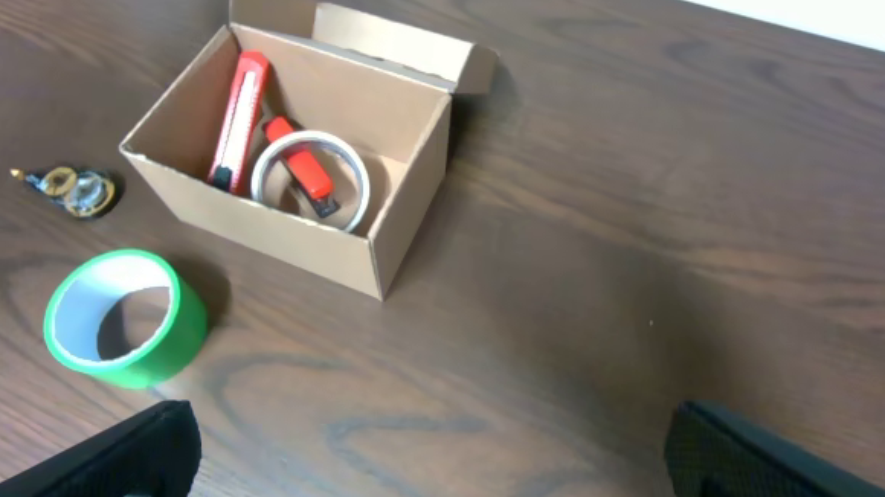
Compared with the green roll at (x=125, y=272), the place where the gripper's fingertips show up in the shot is lower.
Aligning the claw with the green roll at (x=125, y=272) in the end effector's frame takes 22.8 centimetres left and 9.2 centimetres down.
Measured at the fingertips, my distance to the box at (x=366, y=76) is 33.7 centimetres.
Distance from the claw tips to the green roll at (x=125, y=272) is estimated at 35.5 centimetres.
